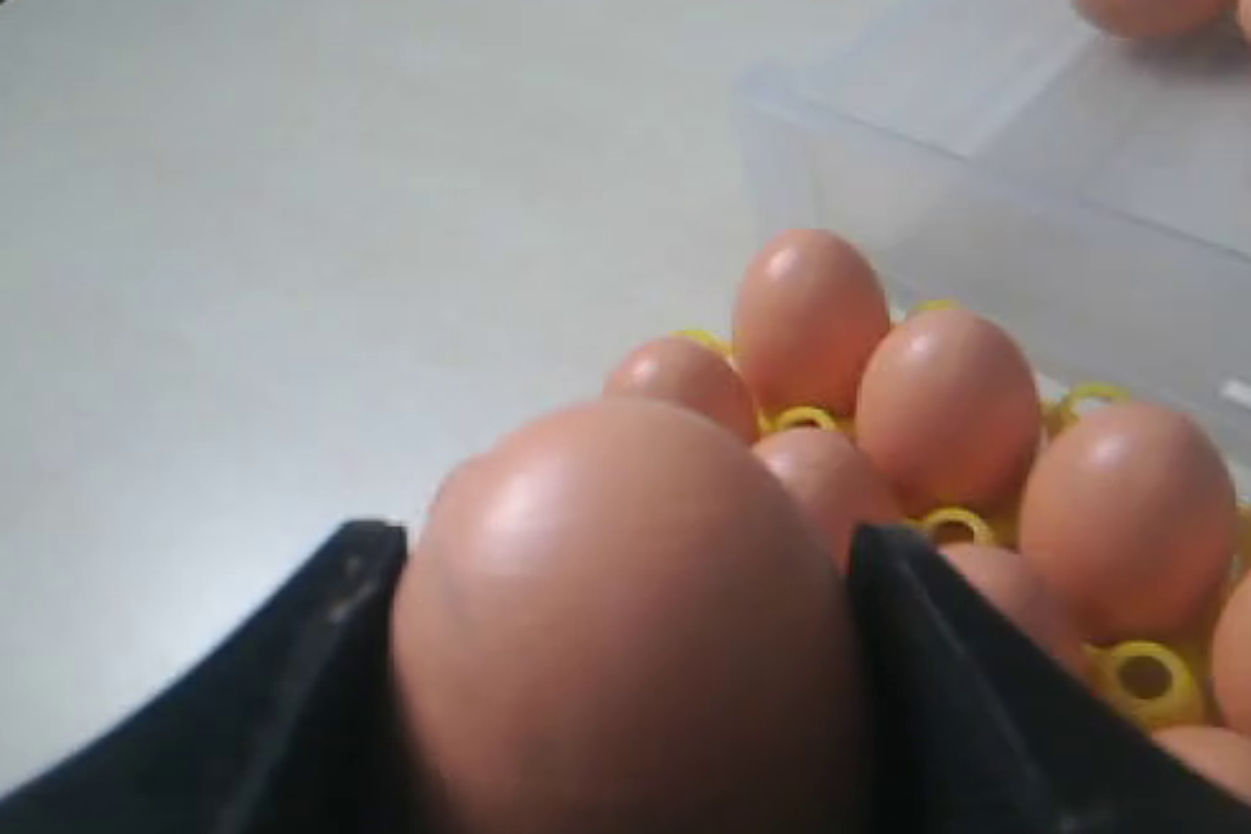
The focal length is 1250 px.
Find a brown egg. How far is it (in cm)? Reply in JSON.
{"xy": [634, 751], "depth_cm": 8.8}
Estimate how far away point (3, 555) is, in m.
0.422
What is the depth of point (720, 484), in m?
0.101
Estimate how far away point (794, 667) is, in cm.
9.5
